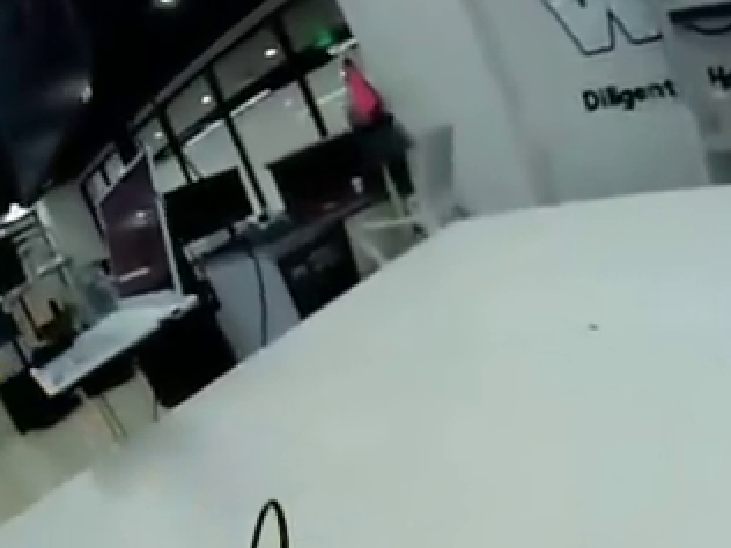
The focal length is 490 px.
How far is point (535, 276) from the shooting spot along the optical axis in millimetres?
661

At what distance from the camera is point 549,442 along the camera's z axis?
1.071 feet

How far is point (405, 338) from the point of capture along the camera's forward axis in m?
0.600

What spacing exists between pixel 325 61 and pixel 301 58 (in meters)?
0.223

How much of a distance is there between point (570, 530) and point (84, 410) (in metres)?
3.752

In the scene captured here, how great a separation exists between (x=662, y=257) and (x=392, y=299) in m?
0.415

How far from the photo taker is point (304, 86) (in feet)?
12.575

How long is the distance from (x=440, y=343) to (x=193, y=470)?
0.997 feet

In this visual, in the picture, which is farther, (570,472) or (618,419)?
(618,419)

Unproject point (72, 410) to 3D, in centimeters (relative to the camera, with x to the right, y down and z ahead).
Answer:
(-226.9, 104.4, 321.5)

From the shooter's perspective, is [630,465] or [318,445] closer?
[630,465]

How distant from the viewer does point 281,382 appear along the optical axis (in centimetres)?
59.1

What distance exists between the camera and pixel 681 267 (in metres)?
0.520

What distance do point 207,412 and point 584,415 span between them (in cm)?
43.9

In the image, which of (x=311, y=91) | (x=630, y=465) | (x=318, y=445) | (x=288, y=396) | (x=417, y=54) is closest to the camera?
(x=630, y=465)

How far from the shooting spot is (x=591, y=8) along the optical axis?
1.951 metres

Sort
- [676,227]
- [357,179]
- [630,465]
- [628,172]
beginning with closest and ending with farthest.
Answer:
[630,465] → [676,227] → [628,172] → [357,179]

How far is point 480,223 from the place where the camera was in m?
1.073

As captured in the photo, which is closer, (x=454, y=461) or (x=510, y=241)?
(x=454, y=461)

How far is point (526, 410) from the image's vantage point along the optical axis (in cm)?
37.5

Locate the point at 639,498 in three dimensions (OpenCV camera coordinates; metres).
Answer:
(0.174, 0.128, 0.243)

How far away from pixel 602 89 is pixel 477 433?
2313mm

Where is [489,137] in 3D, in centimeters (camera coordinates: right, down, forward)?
(62.4, -67.6, 230.9)
